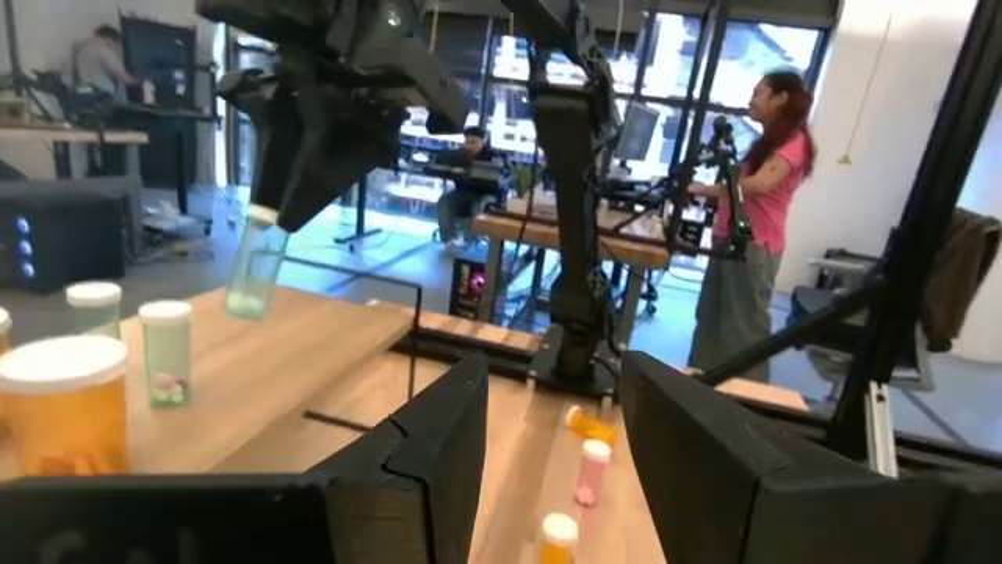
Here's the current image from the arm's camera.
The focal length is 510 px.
Guess the length of the small bottle at column 165, row 315.
A: 6.5 cm B: 3.3 cm C: 1.7 cm D: 12.6 cm
-> A
